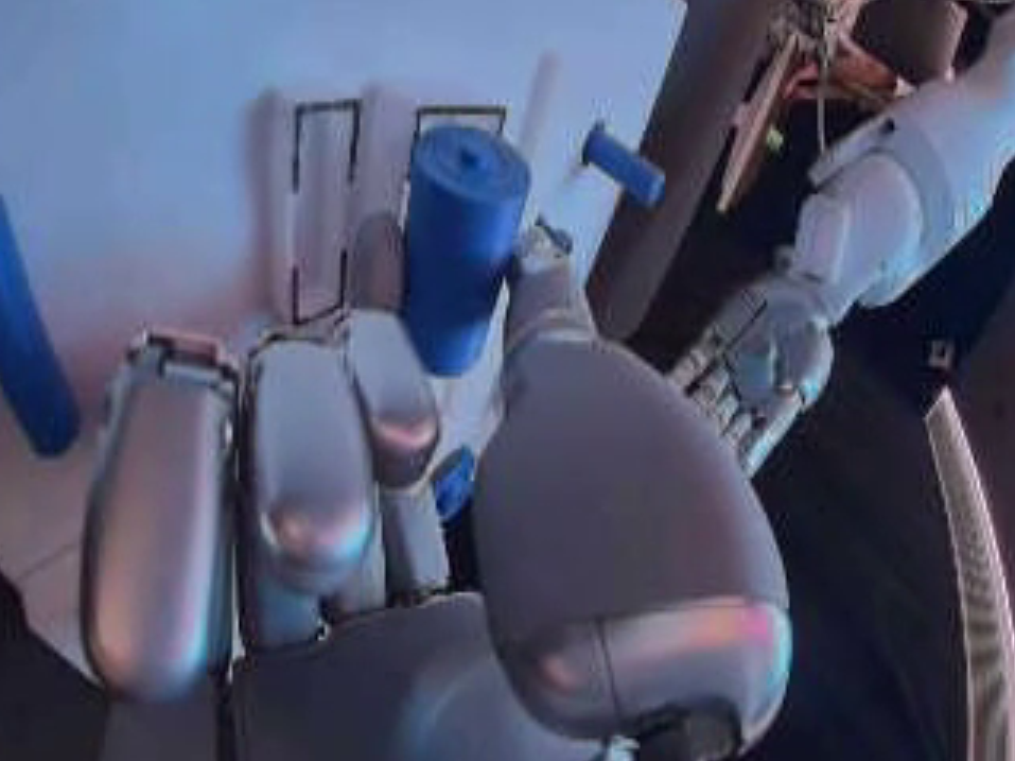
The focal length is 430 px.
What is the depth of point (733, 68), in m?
0.396
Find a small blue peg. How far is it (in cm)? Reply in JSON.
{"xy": [622, 167], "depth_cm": 20.1}
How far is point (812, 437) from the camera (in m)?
1.212
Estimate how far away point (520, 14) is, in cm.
14.1
